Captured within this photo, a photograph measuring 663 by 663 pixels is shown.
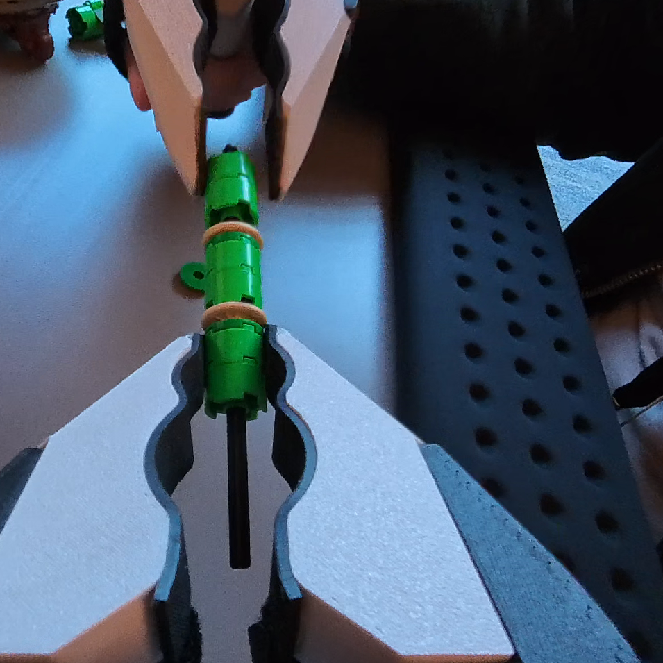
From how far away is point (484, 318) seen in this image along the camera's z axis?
268mm

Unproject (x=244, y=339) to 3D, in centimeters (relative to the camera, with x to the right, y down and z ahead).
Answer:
(-2.3, 0.3, 13.9)

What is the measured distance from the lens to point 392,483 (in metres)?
0.088

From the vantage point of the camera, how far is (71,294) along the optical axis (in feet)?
0.690

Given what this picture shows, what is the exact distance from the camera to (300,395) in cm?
10.8

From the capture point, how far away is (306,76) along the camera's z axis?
18.1 centimetres

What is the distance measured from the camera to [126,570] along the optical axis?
0.221ft

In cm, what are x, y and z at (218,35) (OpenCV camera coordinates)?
(-4.9, -12.0, 24.1)

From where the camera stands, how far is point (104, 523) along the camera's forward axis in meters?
0.074

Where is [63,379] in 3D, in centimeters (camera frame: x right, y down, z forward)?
(-9.7, 1.8, 18.6)

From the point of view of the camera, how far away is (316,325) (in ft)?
0.830

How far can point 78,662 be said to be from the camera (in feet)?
0.187
